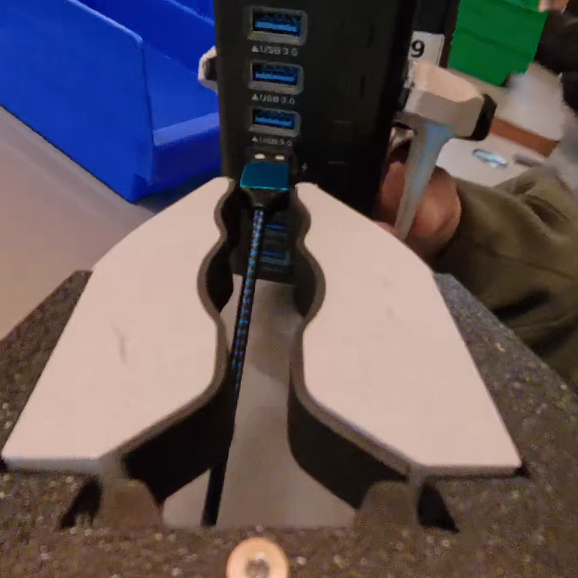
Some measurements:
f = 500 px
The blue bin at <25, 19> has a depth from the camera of 25.3 cm.
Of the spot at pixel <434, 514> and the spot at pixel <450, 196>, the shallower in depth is the spot at pixel <434, 514>.
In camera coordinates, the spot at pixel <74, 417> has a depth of 6.9 cm.
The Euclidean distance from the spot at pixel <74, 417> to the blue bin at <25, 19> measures 27.4 cm.
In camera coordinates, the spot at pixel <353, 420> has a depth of 7.1 cm.
